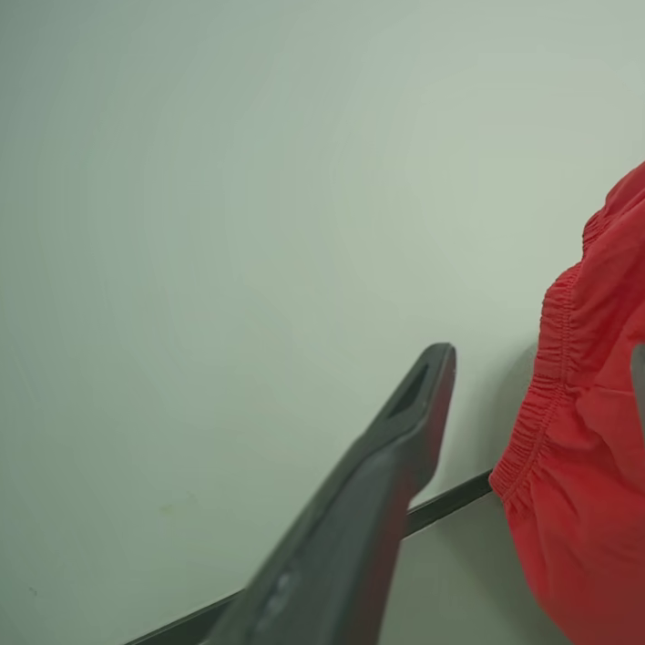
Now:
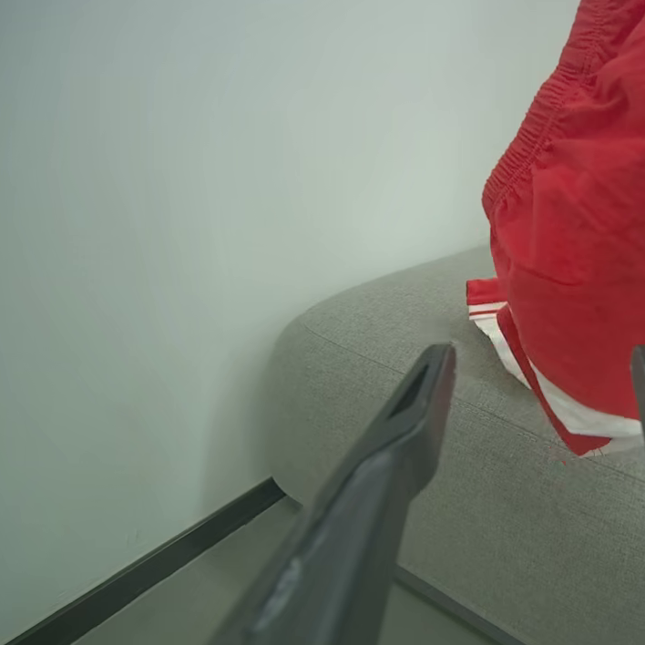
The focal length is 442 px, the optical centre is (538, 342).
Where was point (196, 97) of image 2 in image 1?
[495, 182]
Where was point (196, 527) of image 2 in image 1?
[429, 501]
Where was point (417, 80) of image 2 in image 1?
[643, 158]
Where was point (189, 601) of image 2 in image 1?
[420, 559]
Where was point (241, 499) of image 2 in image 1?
[461, 487]
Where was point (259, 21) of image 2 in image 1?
[542, 125]
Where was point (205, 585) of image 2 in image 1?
[432, 549]
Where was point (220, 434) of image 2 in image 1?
[458, 431]
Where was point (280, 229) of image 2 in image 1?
[527, 277]
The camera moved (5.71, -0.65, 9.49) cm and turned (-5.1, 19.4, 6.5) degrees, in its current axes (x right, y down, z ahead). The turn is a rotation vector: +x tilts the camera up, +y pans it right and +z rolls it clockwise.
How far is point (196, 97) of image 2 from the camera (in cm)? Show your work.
In image 1: (495, 182)
Lens distortion: too large to triangulate
Depth by eye ~ 37.9 cm
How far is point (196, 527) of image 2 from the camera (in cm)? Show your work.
In image 1: (429, 501)
Lens distortion: too large to triangulate
Depth by eye ~ 53.2 cm
